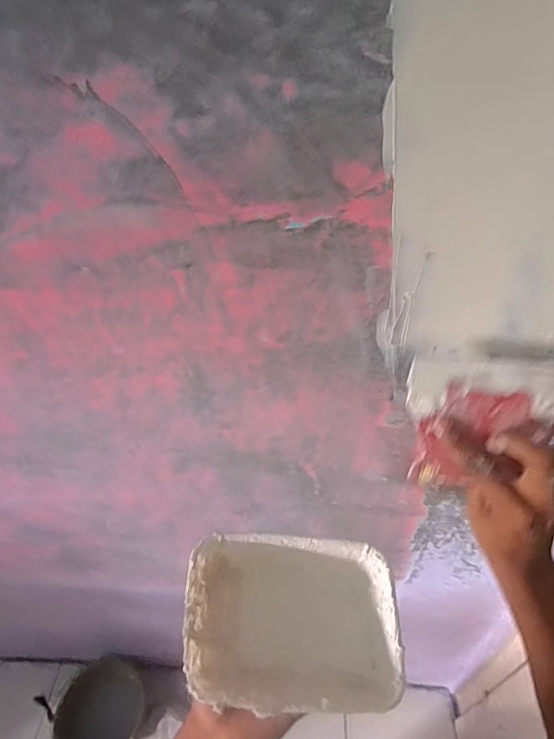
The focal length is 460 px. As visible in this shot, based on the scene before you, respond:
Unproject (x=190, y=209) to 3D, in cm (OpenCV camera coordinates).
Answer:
(-5.9, -11.0, 30.7)

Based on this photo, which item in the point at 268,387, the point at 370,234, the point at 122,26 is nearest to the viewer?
the point at 122,26

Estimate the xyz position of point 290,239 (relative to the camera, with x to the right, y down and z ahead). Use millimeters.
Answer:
(9, -92, 320)

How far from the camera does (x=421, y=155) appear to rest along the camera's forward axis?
0.272 m

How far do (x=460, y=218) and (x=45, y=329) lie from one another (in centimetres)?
35.2

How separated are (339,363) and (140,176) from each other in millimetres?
224

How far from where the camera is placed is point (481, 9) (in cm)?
21.7

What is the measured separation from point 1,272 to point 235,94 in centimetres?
23.8

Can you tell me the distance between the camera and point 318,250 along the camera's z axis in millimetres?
325

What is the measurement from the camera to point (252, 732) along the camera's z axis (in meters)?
0.388

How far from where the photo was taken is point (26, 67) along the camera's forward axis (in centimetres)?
25.1

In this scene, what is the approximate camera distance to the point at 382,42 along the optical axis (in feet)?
0.751

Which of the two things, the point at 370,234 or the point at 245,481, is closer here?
the point at 370,234

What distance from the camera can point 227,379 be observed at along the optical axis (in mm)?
442

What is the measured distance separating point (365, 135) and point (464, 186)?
2.93 inches

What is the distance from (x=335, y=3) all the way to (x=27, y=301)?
1.043 feet

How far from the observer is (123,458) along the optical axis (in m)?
0.561

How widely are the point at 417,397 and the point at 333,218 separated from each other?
15.6cm

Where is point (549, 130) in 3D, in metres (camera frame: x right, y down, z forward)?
(0.157, -0.138, 0.257)

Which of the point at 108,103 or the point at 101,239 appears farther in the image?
the point at 101,239

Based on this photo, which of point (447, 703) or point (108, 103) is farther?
point (447, 703)

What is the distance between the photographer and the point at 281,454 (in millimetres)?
536

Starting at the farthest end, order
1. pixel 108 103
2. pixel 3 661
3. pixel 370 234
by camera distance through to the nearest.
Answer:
1. pixel 3 661
2. pixel 370 234
3. pixel 108 103
